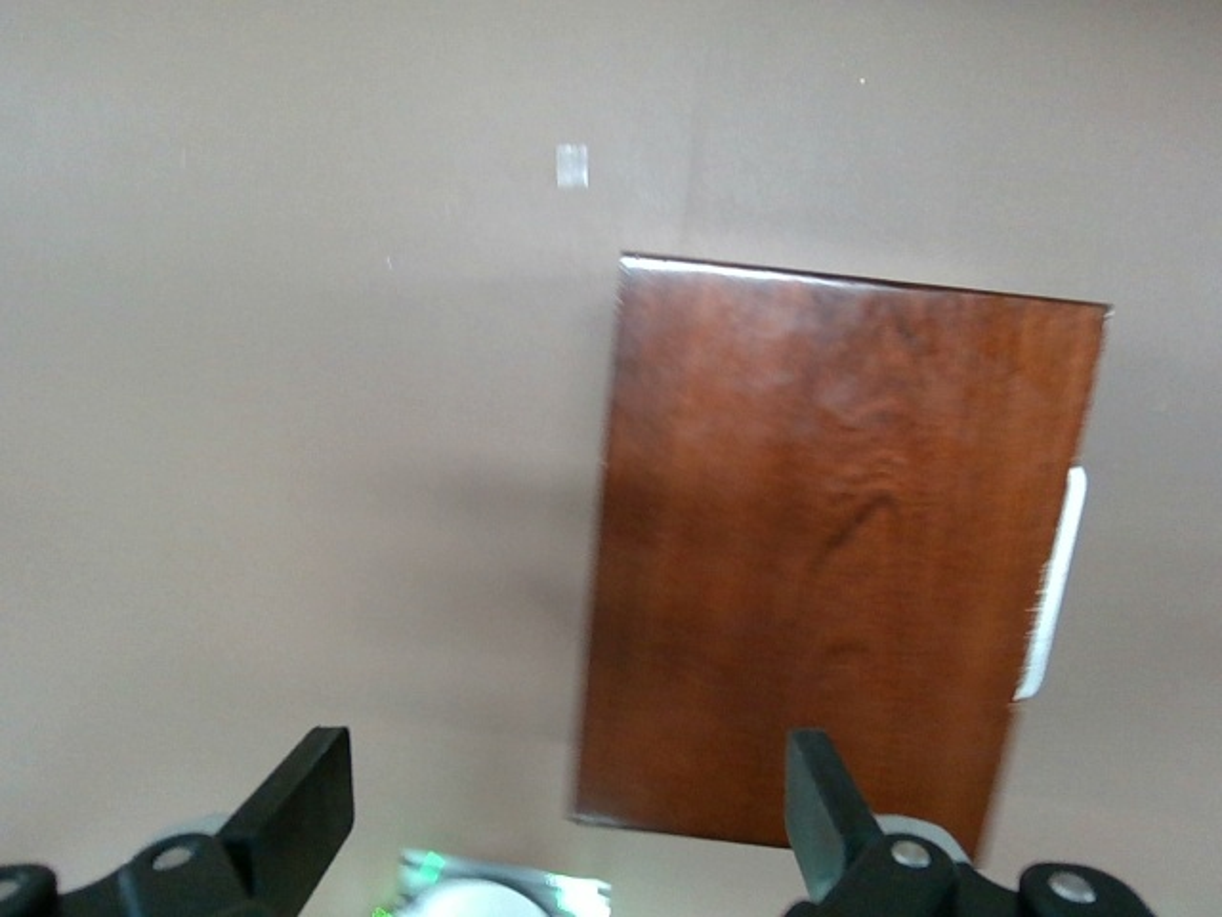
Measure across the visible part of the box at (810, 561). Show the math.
Physical size ≈ 24.8 cm
Endpoints: (598, 539), (1041, 586)
Size in pixels = √((1041 - 598)² + (586 - 539)²) = 445 px
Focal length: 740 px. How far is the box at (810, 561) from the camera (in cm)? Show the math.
Distance from the camera = focal length · physical size / size in pixels = 740 · 24.8 / 445 = 41.2 cm
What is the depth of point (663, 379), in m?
0.398
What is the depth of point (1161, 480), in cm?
60.0
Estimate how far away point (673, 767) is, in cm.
44.3
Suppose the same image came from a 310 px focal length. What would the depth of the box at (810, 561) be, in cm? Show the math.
Distance from the camera = focal length · physical size / size in pixels = 310 · 24.8 / 445 = 17.3 cm
